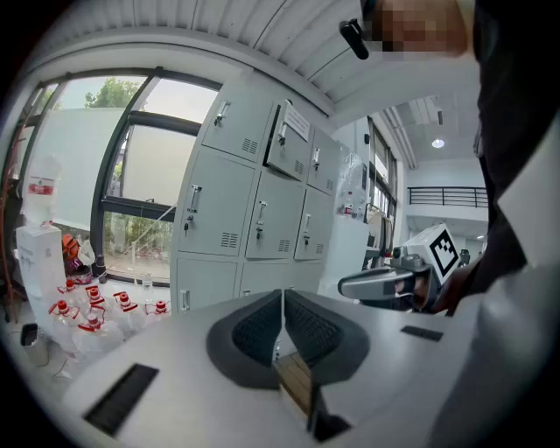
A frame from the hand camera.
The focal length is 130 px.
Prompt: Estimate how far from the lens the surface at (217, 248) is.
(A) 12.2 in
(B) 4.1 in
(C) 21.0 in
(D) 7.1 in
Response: (C) 21.0 in

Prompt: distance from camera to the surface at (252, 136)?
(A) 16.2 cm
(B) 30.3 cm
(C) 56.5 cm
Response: (C) 56.5 cm

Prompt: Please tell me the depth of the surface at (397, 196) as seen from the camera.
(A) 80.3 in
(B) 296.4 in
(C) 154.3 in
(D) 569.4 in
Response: (C) 154.3 in

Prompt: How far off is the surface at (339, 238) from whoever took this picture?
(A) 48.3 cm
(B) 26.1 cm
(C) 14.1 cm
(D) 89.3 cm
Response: (D) 89.3 cm

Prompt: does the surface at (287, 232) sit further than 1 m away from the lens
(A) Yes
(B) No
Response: (B) No

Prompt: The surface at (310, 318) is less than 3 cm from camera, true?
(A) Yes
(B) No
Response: (B) No

